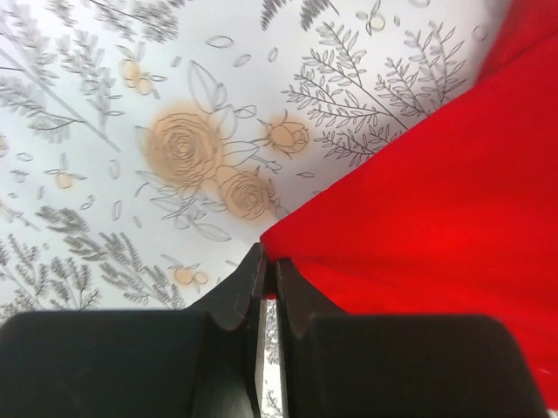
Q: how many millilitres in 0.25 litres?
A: 250 mL
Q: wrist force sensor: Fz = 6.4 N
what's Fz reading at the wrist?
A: 6.4 N
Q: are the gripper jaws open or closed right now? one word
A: Closed
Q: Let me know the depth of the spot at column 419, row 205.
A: around 0.170 m
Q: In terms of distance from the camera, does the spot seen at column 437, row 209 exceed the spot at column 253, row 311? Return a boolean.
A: true
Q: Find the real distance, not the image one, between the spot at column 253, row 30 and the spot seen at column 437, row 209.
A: around 0.125 m
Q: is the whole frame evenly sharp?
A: No, the image is soft overall and blurrier toward the edges.
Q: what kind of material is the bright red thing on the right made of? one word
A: Fabric
